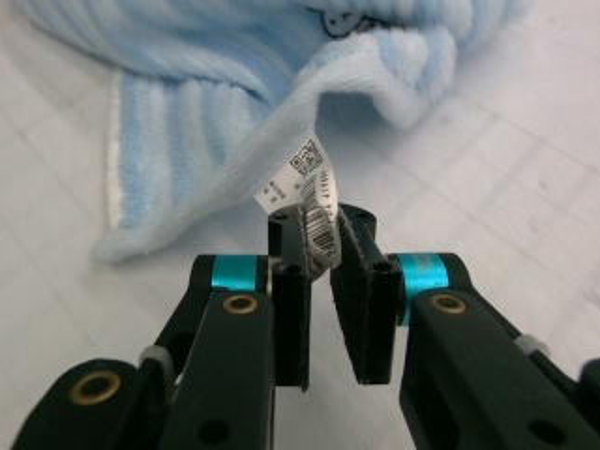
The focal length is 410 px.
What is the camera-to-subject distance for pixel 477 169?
15.5 centimetres

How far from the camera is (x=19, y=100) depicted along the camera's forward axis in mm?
170

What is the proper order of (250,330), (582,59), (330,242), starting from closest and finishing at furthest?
(250,330), (330,242), (582,59)

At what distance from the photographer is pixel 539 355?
0.06 m

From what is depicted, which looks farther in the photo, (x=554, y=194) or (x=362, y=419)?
(x=554, y=194)

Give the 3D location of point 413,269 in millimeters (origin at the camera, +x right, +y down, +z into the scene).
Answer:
(22, 9, 81)

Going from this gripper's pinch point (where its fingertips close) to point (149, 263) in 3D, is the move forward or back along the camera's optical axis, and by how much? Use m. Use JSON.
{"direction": "forward", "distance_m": 0.021}

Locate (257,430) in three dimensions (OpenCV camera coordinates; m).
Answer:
(-0.005, 0.022, 0.044)

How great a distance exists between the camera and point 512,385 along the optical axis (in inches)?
2.03

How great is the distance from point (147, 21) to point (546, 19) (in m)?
0.18

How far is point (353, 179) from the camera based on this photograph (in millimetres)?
151

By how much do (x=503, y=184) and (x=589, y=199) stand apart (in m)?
0.03

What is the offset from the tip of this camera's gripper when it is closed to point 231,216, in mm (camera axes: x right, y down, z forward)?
(-26, -9, 30)

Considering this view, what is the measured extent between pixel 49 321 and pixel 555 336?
0.15 metres

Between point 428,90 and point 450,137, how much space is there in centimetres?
2.1

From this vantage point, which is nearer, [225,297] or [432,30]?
[225,297]

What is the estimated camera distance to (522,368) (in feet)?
0.18

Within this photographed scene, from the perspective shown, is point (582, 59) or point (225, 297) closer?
point (225, 297)

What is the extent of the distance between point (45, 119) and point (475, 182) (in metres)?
0.17

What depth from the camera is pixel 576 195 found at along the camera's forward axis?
0.15 m

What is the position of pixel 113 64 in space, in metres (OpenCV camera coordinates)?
(-0.085, -0.073, 0.180)

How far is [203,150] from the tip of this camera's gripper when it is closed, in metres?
0.07

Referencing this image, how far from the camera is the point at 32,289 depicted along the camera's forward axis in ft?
0.42

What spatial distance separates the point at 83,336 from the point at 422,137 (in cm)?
13.9

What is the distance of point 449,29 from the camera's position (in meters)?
0.15

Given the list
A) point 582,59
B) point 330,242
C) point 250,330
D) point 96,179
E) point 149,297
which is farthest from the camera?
point 582,59

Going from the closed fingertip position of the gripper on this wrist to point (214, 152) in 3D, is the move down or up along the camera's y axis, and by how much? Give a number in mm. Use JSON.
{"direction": "up", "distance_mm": 34}
